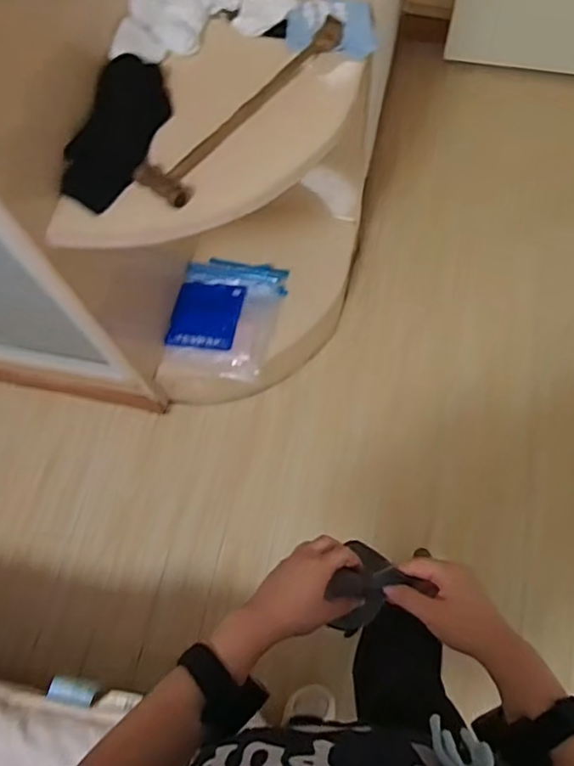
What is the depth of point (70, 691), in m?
0.891
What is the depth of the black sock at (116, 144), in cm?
89.1
